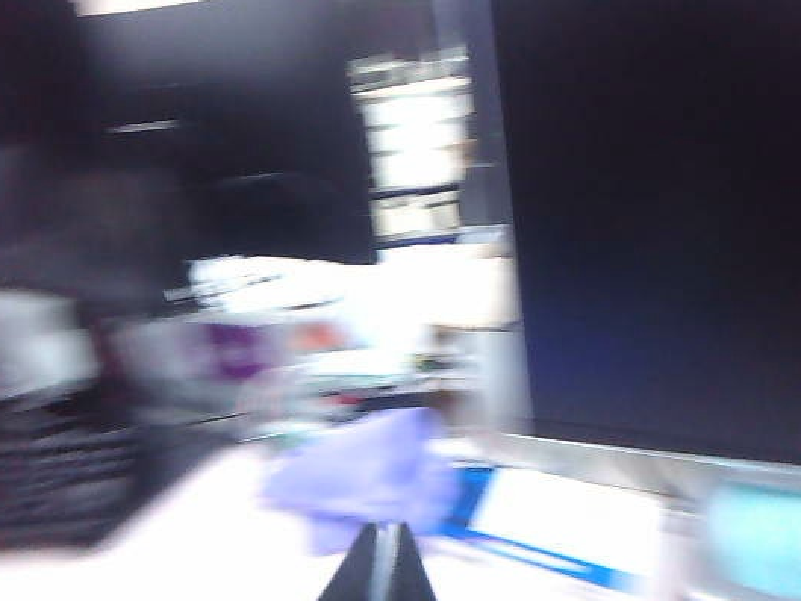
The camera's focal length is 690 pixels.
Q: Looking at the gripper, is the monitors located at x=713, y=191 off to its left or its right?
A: My answer: right.
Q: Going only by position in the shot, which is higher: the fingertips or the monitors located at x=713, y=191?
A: In the shot, the monitors located at x=713, y=191 appears higher than the fingertips.
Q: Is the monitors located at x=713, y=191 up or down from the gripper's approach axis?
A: It's down.
